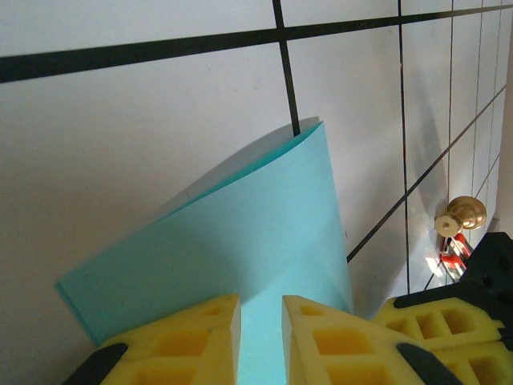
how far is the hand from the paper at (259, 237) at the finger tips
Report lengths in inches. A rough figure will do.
around 1 in
